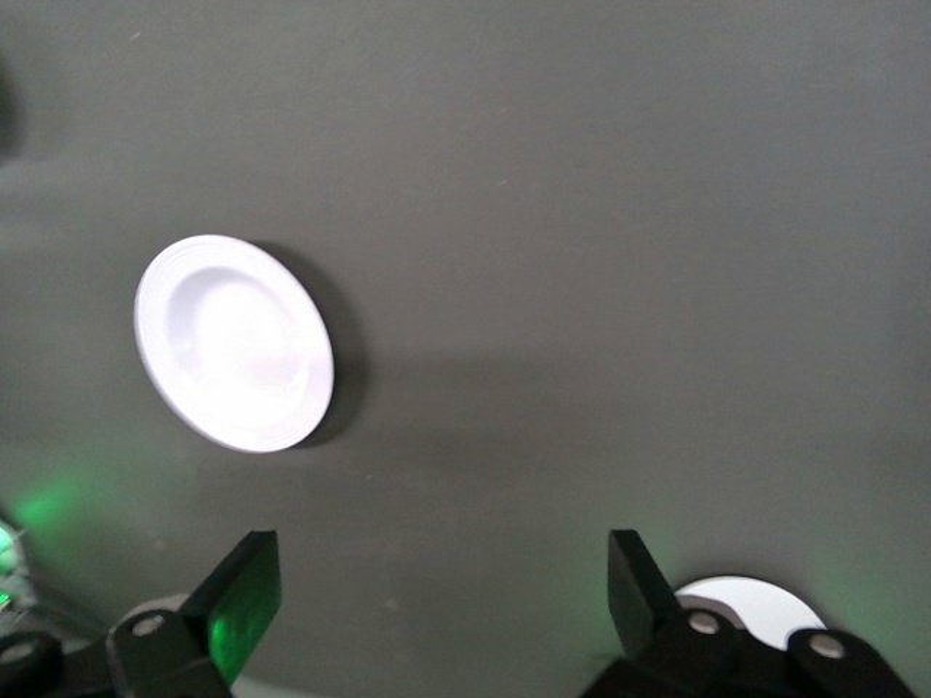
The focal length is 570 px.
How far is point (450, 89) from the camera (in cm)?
43.0
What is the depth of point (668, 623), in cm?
10.9
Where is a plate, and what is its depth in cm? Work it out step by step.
Position in the image: (230, 330)
Edges: (169, 246), (299, 441)
Span in the image = √((299 − 169)² + (441 − 246)²) = 234 px
Real span ≈ 22.0 cm
Depth = focal length × real span ÷ span in the image = 570 × 22.0 ÷ 234 = 53.6 cm
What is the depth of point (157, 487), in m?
0.693
